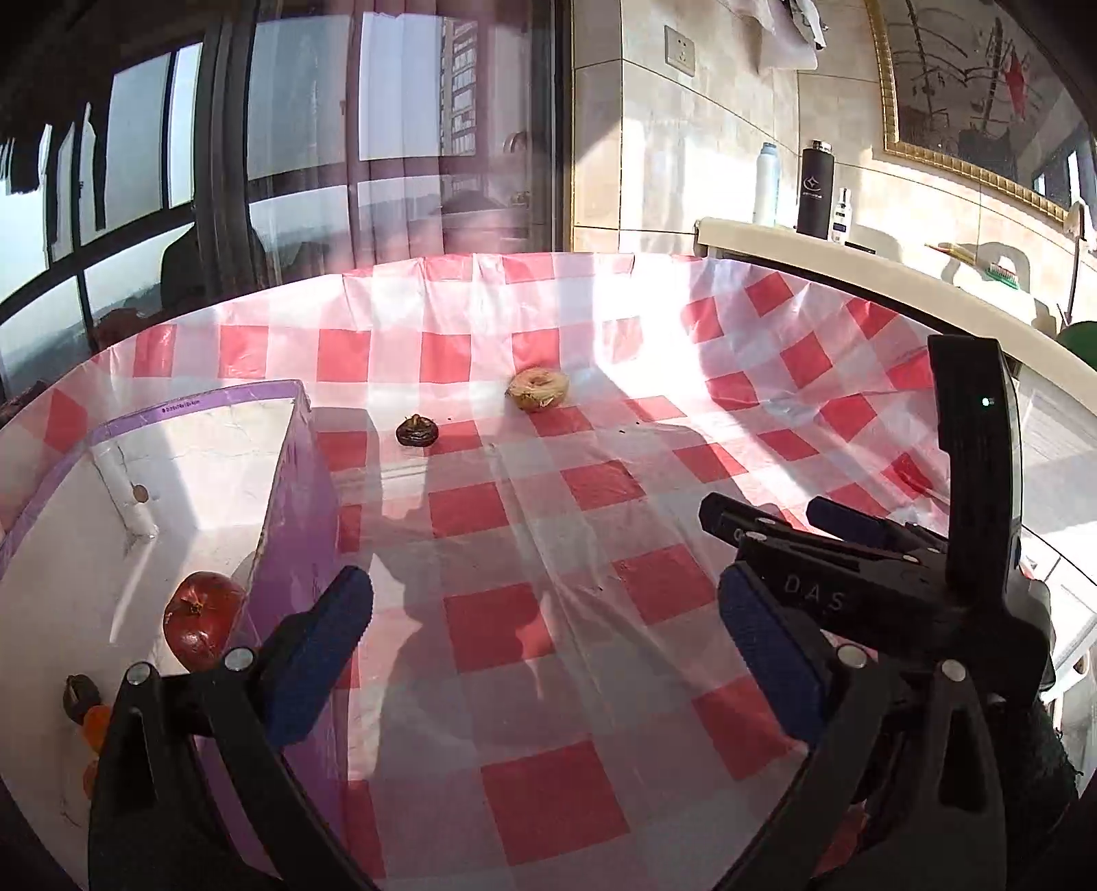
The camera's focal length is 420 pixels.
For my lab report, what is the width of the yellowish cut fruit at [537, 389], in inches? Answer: ~2.8 inches.
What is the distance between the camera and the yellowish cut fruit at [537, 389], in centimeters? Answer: ~43.6 centimeters.
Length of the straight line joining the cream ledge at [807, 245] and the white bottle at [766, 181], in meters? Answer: ~0.192 meters.
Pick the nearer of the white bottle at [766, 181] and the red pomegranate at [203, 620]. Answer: The red pomegranate.
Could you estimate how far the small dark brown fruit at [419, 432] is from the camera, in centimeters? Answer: ~38.9 centimeters.
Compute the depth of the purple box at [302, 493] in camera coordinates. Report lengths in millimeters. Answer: ~204 millimeters.
